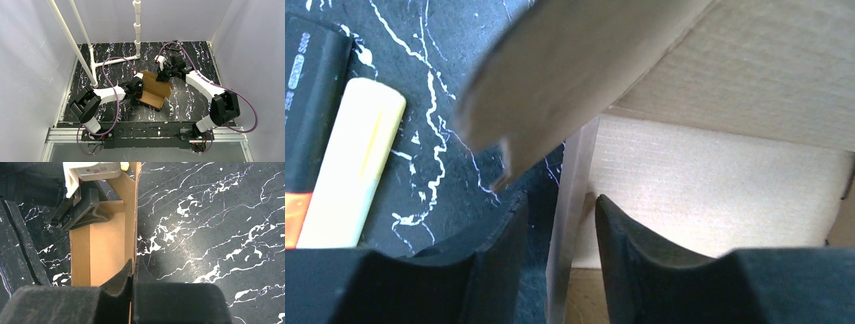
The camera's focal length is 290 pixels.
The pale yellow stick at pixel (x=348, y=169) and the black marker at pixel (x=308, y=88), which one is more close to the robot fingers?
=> the pale yellow stick
